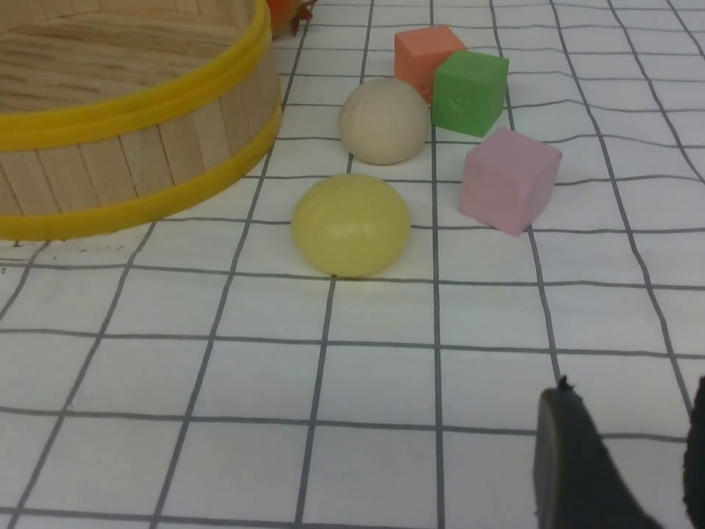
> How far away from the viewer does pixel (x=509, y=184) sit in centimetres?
30.5 cm
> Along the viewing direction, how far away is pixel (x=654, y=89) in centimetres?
41.4 cm
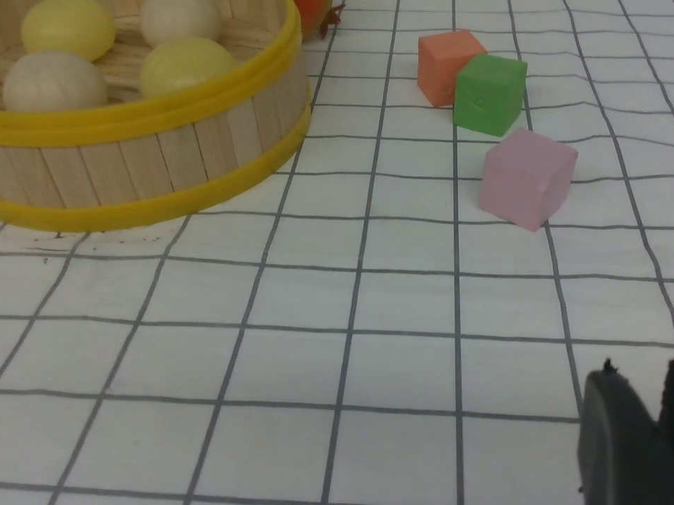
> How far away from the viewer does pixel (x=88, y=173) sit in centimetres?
31.8 cm
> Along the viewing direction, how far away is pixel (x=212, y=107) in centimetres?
32.0 cm
